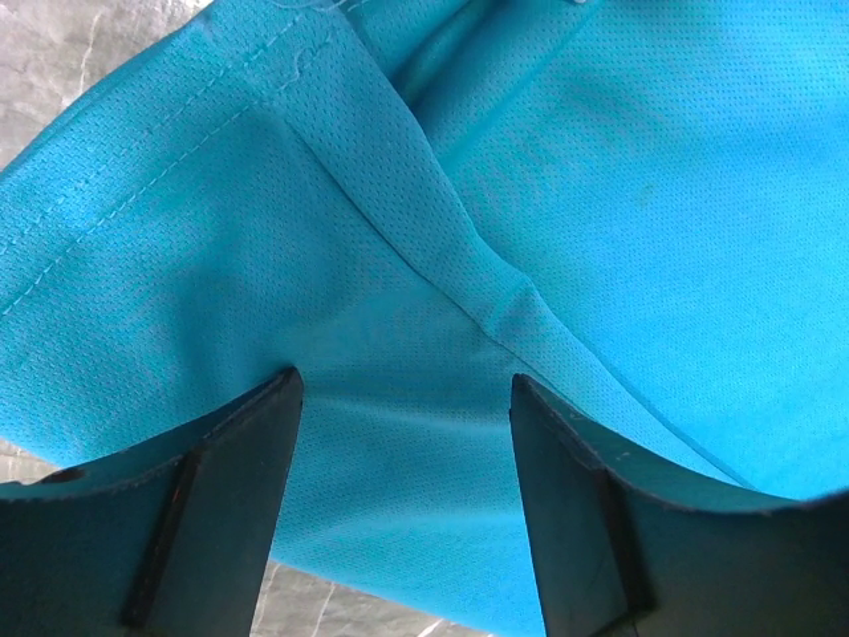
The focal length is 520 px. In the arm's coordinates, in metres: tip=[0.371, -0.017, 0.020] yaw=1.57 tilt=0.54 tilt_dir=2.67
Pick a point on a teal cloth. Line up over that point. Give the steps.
Teal cloth: at (417, 202)
Going straight down, the gripper lands at: (399, 378)
Gap right in the image ≈ 0.004 m
Gap up in the image ≈ 0.052 m
Image right, in the arm's axes = (cos(yaw), sin(yaw)) = (cos(1.57), sin(1.57)) = (0.001, 1.000)
Image up, in the arm's axes = (-sin(yaw), cos(yaw)) = (-1.000, 0.001)
Move = gap right · image right + gap up · image up = 0.004 · (0.001, 1.000) + 0.052 · (-1.000, 0.001) = (-0.052, 0.004) m
New position = tip + move = (0.371, -0.017) + (-0.052, 0.004) = (0.319, -0.013) m
Distance to move = √((-0.052)² + 0.004²) = 0.052 m
Already lined up (within 0.02 m)? 0.052 ≥ 0.02, so no
